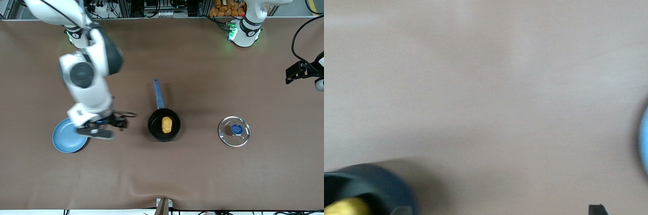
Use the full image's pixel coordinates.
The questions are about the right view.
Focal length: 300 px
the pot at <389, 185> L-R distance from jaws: left by 6.2 inches
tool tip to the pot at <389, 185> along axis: 8.3 inches
